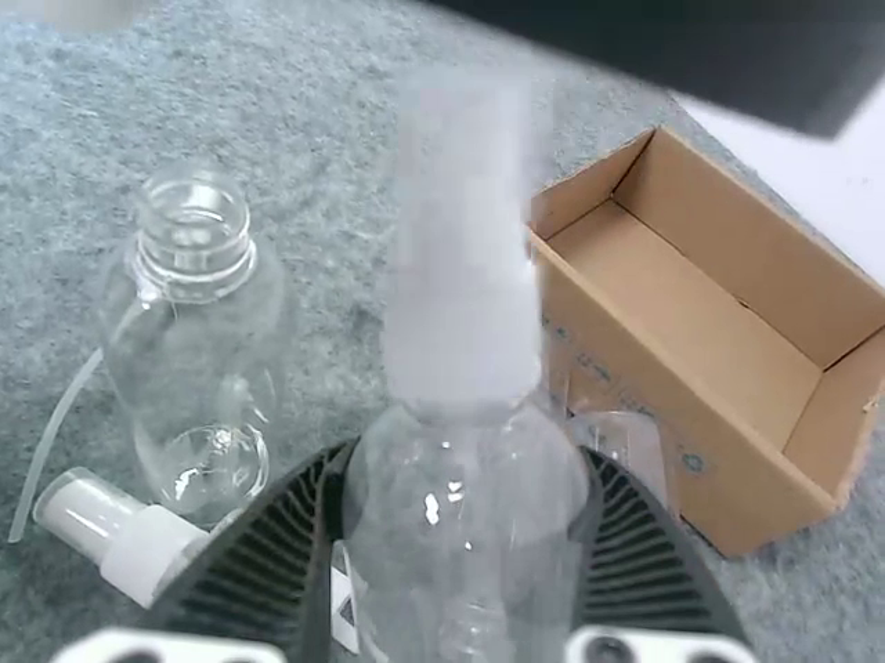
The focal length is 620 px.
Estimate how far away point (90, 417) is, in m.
0.192
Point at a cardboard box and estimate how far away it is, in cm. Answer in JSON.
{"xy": [707, 332], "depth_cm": 30.4}
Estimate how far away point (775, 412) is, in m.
0.288
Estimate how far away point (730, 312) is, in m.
0.317
